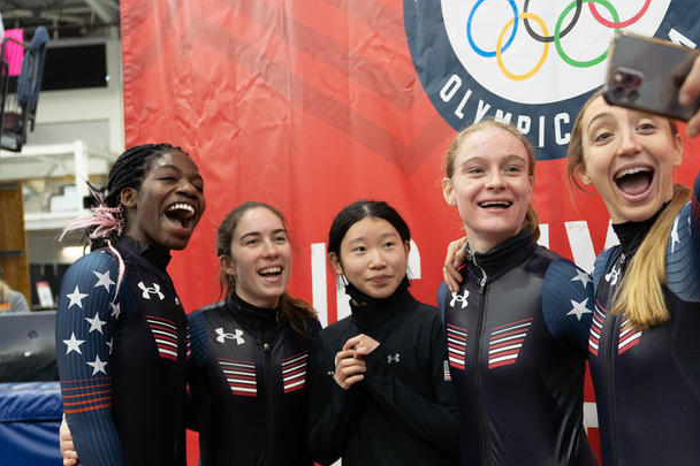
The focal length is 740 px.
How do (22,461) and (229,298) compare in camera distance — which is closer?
(229,298)

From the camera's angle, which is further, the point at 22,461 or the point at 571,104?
the point at 22,461

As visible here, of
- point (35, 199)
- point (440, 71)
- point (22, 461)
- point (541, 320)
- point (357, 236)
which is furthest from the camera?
point (35, 199)

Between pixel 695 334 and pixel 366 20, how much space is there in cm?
196

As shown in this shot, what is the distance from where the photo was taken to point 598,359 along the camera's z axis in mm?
1525

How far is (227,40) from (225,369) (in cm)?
167

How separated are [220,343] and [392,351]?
50cm

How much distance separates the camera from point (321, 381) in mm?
2127

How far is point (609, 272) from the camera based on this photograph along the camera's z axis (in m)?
1.58

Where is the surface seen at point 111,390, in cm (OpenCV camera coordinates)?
(-58, 39, 186)

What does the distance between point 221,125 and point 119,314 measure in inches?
59.2

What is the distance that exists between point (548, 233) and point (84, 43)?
16.1m

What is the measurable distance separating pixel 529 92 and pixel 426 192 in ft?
1.70

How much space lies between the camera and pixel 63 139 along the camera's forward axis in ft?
54.7

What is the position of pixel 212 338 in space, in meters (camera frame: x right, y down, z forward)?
(-0.39, 0.31, 2.16)

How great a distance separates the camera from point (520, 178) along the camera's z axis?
1859 millimetres

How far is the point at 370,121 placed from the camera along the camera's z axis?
9.48 ft

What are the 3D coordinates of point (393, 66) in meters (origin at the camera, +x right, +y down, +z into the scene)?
(0.17, -0.63, 2.85)

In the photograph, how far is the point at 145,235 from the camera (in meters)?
2.08

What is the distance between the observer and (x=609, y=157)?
61.9 inches

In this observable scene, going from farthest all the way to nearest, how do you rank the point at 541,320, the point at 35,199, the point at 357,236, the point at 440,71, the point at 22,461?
the point at 35,199 > the point at 22,461 > the point at 440,71 > the point at 357,236 > the point at 541,320

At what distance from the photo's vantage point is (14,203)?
1442 centimetres

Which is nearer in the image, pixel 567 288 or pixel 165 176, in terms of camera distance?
pixel 567 288
